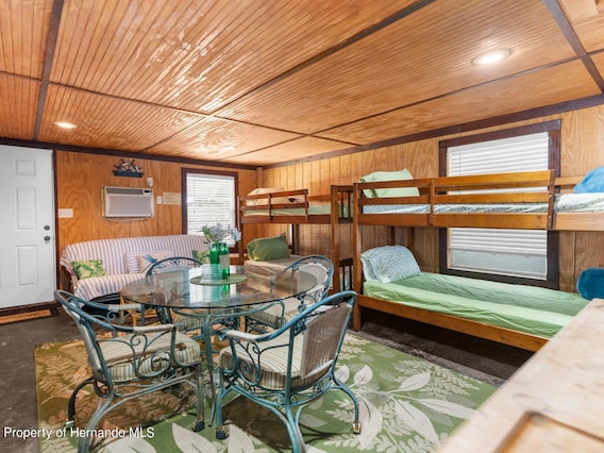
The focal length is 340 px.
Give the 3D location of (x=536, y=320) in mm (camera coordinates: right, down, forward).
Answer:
(1616, 649, 2343)

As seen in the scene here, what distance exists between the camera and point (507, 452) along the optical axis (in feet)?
1.52

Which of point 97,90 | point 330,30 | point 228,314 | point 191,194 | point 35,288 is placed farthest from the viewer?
point 191,194

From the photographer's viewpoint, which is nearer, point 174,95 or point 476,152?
point 174,95

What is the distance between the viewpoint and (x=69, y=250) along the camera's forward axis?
4.33 meters

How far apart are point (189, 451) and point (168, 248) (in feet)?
11.9

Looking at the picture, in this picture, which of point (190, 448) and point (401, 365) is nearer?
point (190, 448)

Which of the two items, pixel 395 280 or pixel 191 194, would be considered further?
pixel 191 194

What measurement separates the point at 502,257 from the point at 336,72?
2609 millimetres

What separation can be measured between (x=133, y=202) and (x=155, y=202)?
1.11ft

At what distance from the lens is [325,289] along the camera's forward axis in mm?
2747

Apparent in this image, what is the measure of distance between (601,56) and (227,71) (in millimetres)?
2398

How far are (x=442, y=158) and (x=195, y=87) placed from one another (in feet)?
9.01

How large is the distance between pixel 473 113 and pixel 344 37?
6.64 feet

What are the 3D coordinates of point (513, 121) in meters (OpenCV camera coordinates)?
(2.06, -1.02, 3.32)

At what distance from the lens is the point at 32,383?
252cm

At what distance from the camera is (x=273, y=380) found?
1695 millimetres

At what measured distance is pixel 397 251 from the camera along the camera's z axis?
382cm

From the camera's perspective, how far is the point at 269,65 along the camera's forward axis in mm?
2205

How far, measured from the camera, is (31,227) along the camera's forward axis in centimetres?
434

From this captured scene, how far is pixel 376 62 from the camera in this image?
2.19 metres

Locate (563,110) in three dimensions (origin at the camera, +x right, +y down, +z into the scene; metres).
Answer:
(2.32, -1.04, 3.03)

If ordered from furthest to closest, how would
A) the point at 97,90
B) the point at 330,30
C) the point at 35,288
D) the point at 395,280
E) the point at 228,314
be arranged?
1. the point at 35,288
2. the point at 395,280
3. the point at 97,90
4. the point at 228,314
5. the point at 330,30
